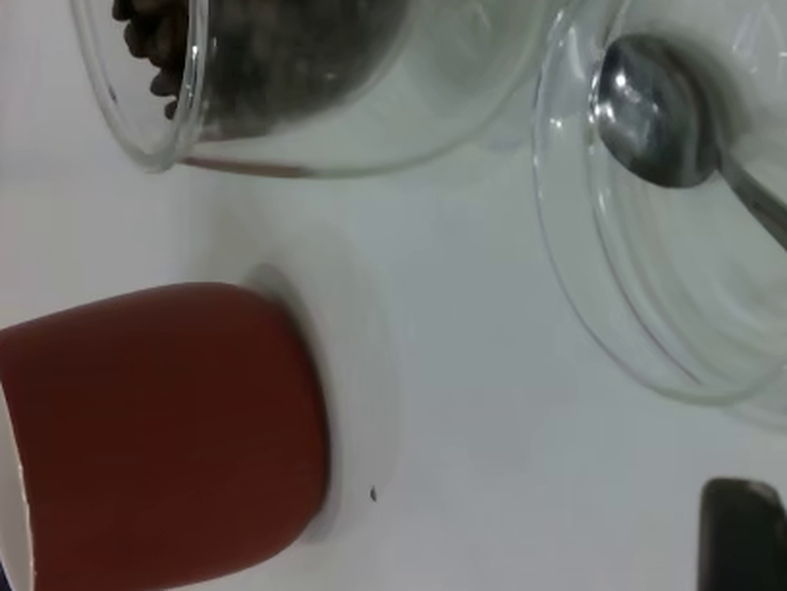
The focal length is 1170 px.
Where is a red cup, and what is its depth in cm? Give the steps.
Position in the image: (153, 423)
Opposite edges: (124, 295), (181, 583)
Size in pixels = √((181 − 124)² + (583 − 295)²) = 294 px
Real size ≈ 8.8 cm
Distance from the camera = focal length × real size ÷ size in pixels = 1170 × 8.8 ÷ 294 = 35.0 cm
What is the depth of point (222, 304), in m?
0.367
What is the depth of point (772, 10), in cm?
19.4
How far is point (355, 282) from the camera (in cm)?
33.8
